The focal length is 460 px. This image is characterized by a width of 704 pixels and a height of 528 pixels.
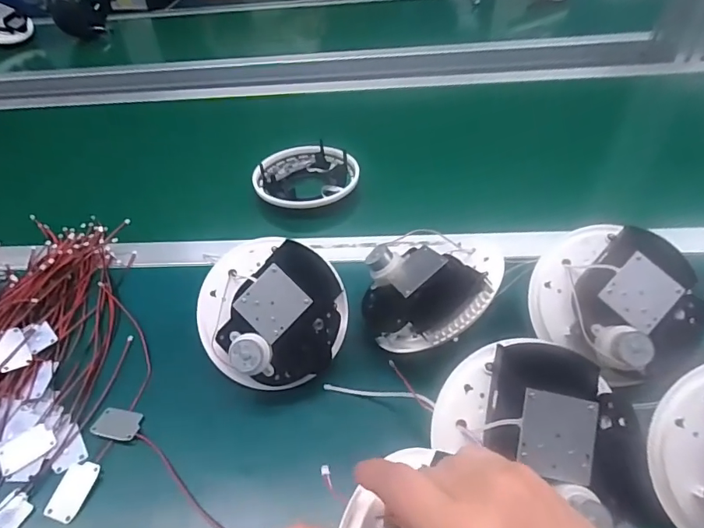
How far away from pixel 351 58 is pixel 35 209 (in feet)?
2.98

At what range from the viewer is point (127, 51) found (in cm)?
135.6

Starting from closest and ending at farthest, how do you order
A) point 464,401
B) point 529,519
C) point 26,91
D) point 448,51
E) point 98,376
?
1. point 529,519
2. point 464,401
3. point 98,376
4. point 26,91
5. point 448,51

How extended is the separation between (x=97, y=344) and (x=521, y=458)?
369mm

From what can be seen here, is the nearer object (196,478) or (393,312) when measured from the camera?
(196,478)

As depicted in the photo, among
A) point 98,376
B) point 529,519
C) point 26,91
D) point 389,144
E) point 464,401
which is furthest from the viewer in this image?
point 389,144

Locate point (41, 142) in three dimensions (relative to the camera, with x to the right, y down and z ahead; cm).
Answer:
(-73.3, -28.8, 105.7)

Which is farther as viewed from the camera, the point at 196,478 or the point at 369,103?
the point at 369,103

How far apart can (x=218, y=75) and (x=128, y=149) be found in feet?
0.92

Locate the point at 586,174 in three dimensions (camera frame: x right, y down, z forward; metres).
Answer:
(0.518, -0.198, 1.058)

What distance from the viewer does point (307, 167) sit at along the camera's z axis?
62.2 cm

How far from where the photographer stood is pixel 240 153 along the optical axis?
1190 mm

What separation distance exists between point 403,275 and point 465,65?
870 millimetres

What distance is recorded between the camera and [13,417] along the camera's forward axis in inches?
14.46

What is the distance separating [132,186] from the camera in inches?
43.58

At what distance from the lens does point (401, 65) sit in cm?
113.5

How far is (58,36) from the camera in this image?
1201 millimetres

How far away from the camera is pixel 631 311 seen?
35.6 cm

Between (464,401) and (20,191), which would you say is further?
(20,191)

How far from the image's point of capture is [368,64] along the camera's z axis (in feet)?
3.75

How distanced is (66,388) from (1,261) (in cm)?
22.9

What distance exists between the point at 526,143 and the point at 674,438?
3.066 feet

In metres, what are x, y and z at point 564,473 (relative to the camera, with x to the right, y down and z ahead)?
(0.123, 0.121, 0.277)
